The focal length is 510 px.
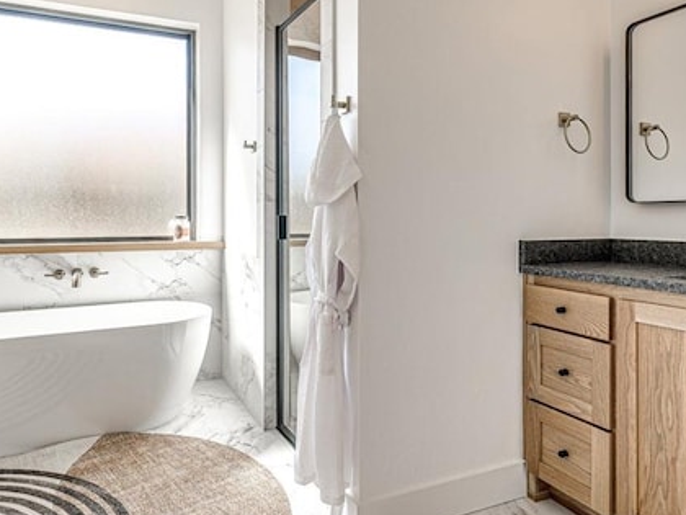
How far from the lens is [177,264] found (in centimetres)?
304

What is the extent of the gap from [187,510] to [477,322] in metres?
1.21

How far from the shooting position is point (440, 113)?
1744 millimetres

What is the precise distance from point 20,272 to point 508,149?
253cm

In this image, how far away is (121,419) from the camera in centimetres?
236

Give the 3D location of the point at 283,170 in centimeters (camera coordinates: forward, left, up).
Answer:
(240, 29, 42)

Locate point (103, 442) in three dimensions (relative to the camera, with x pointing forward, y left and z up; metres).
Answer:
(2.29, 1.08, -0.82)

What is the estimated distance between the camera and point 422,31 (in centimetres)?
169

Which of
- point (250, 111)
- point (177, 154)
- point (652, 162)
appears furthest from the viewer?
point (177, 154)

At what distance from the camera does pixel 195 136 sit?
10.3ft

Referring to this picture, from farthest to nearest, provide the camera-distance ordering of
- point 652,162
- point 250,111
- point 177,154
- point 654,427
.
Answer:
point 177,154 > point 250,111 > point 652,162 > point 654,427

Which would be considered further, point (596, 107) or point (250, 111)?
point (250, 111)

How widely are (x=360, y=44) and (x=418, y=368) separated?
3.53 feet

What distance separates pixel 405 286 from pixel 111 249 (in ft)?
6.21

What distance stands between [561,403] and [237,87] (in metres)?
2.21

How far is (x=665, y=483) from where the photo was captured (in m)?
1.58

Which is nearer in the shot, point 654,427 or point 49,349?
point 654,427

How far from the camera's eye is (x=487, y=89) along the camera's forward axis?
1.84 m

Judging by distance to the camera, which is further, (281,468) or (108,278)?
(108,278)

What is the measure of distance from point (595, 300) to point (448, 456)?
28.4 inches

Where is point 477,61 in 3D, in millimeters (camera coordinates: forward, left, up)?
(1806, -474, 699)

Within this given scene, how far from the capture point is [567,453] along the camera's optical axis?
72.9 inches

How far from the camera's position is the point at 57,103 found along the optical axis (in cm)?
281
